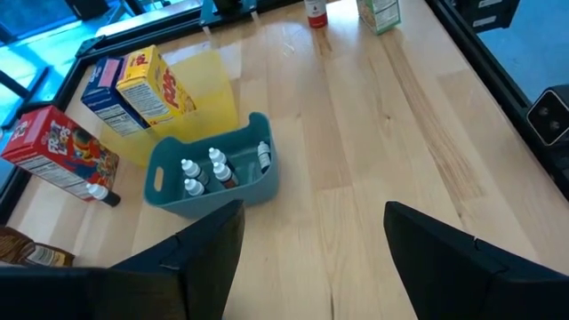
To line up with the white cap located at 98,190, the gripper should sidestep left.
Keeping the gripper fixed, to line up with it the small bottle located at 194,172 would have to be pushed in this view to the right.
To get to the spot where the white-capped bottle located at 218,156 is, the white cap located at 98,190 should go, by the camera's axes, 166 millimeters right, 44 millimeters up and 28 millimeters back.
